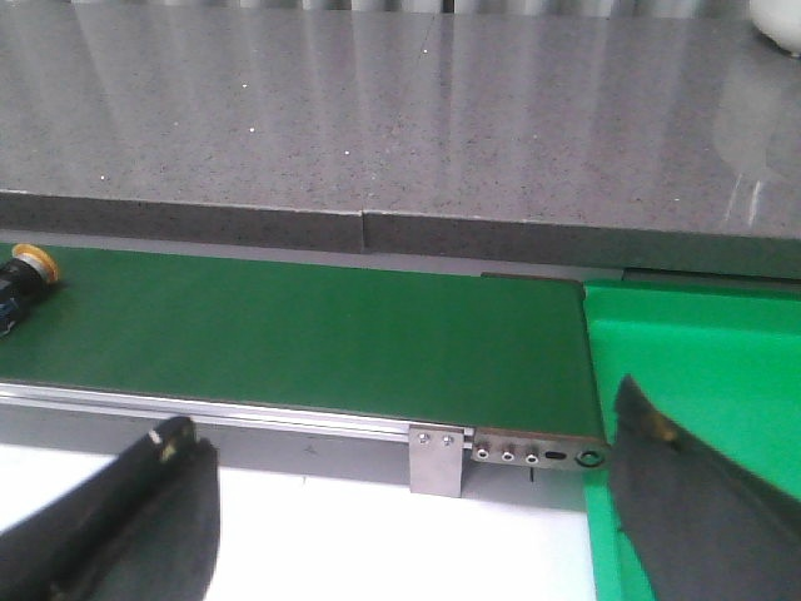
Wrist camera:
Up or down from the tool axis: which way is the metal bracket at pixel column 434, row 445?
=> down
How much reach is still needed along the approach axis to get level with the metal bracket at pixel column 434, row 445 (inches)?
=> 8.8
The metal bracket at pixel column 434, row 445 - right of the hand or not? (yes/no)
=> yes
